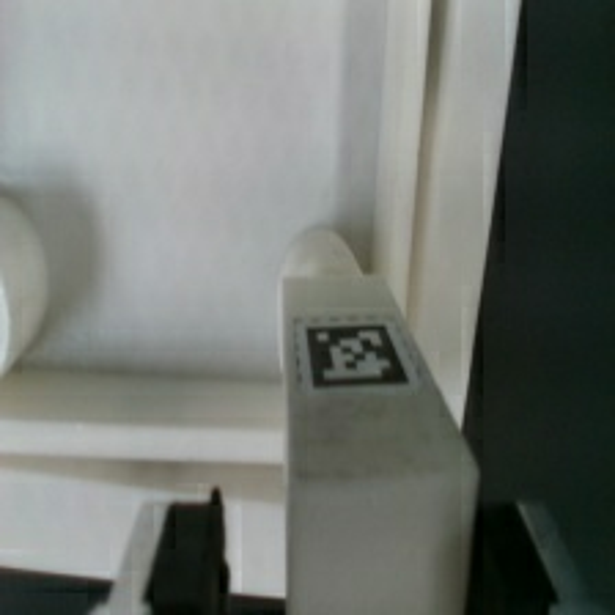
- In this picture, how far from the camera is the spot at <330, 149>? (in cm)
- About 16.0 cm
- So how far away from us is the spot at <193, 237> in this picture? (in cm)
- About 16.0 cm
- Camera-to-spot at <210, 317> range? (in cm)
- About 16.5 cm
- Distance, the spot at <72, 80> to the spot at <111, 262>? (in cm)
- About 3.7 cm
